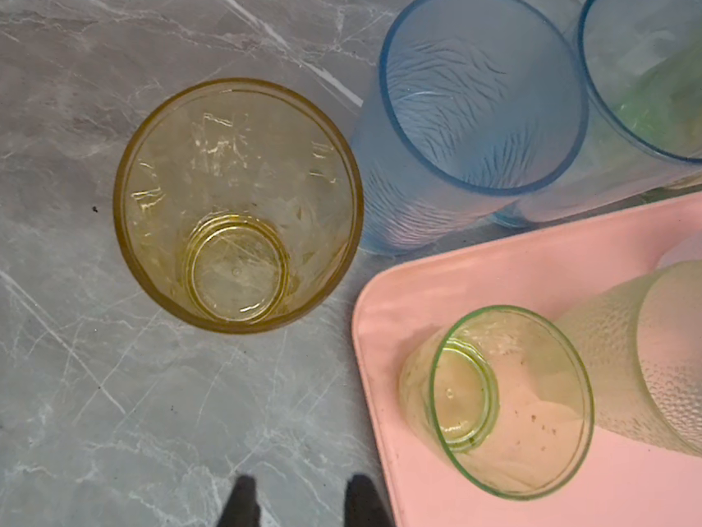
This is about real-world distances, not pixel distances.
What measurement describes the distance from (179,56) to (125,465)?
0.222 meters

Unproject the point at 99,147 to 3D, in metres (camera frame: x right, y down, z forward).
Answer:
(-0.149, -0.064, 0.309)

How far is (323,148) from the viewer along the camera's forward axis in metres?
0.200

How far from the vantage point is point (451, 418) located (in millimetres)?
318

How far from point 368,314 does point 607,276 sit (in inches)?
6.08

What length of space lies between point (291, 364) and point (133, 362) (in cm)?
8.5

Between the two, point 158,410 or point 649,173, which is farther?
point 158,410

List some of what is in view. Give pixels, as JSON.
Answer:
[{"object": "yellow tumbler", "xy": [236, 205]}]

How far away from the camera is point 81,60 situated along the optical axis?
316mm

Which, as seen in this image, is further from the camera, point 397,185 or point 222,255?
point 222,255

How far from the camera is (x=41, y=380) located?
0.283m

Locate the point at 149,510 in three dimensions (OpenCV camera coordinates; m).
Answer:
(-0.102, 0.114, 0.285)

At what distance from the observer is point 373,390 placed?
316 mm

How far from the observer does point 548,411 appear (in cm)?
28.2

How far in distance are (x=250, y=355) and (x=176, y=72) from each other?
0.550ft

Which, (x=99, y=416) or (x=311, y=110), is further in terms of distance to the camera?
(x=99, y=416)

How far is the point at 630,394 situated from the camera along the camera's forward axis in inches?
9.77

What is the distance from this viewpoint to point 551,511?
32.7 centimetres
